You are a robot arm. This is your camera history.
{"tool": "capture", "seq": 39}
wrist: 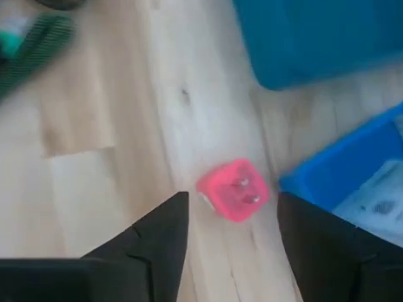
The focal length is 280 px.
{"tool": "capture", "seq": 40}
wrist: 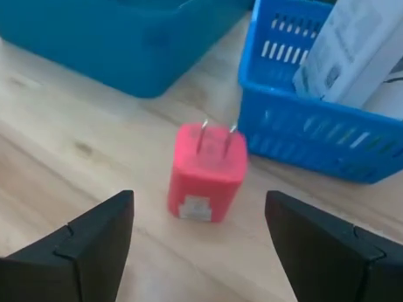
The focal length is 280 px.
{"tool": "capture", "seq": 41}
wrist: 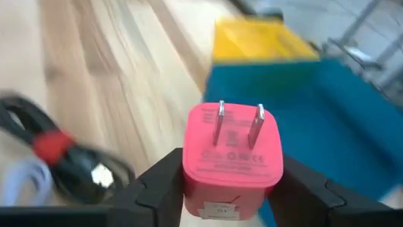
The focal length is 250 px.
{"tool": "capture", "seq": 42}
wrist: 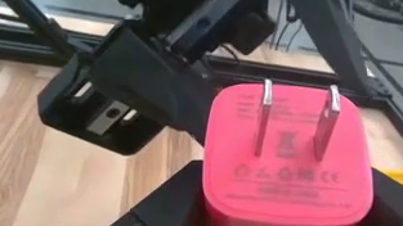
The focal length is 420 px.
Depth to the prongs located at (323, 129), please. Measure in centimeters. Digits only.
8.5
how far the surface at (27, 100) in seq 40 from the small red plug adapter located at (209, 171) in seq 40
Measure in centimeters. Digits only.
15.1
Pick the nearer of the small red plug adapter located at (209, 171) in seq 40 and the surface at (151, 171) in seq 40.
small red plug adapter located at (209, 171) in seq 40
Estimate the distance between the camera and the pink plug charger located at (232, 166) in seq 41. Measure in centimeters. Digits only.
8.1
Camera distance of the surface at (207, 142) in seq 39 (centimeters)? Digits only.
21.8
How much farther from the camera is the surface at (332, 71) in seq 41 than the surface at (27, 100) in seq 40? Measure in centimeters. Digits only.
19.6
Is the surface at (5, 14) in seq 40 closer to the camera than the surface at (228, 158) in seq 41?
no
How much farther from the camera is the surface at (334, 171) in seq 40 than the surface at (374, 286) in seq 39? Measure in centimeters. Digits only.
13.3
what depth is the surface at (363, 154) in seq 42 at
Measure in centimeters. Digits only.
8.7
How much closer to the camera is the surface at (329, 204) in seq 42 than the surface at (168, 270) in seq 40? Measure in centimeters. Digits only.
5.2
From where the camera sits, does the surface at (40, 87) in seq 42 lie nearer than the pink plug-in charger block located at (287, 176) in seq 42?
no
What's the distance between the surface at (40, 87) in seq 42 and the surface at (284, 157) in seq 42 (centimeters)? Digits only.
51.9
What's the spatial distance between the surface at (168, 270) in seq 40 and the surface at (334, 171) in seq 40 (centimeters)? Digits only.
12.1
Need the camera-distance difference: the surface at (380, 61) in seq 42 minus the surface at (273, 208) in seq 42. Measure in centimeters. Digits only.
317.8
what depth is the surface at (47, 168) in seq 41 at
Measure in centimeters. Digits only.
18.2
